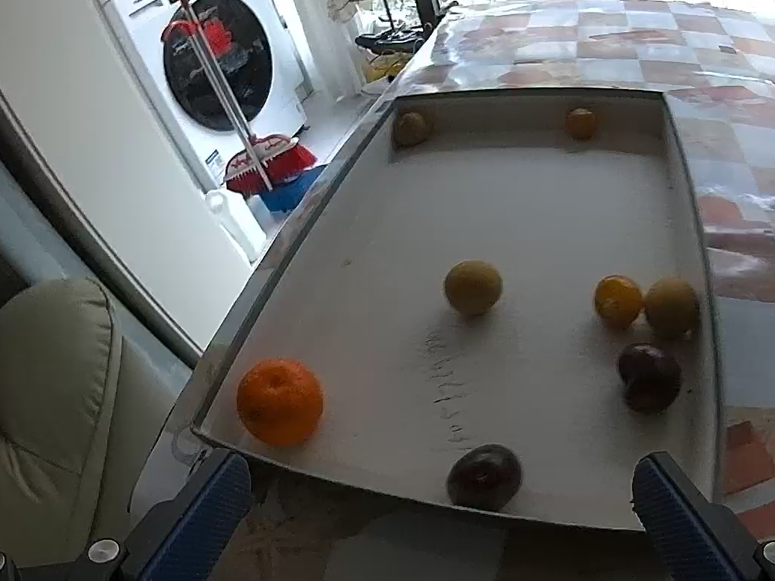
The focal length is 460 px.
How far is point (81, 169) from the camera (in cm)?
61.6
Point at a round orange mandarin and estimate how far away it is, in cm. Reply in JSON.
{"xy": [280, 401], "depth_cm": 17.8}
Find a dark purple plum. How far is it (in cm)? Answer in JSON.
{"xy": [484, 476], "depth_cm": 15.4}
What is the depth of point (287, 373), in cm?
18.6
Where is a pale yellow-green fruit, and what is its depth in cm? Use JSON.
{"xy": [671, 305], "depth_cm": 18.0}
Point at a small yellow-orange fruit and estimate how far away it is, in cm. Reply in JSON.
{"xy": [618, 299], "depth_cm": 19.0}
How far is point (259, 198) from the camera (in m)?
1.341
